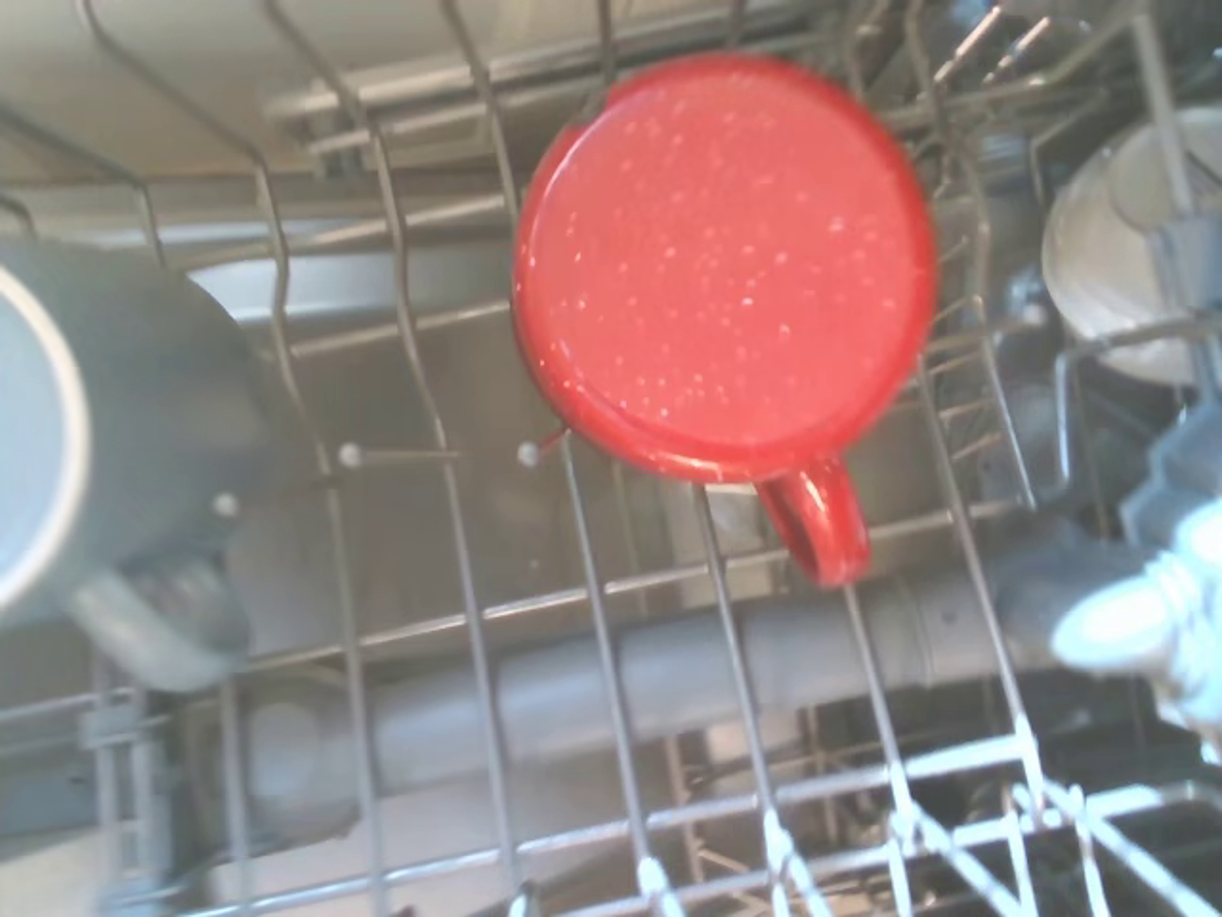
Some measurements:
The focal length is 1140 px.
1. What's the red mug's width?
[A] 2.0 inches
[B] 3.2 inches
[B]
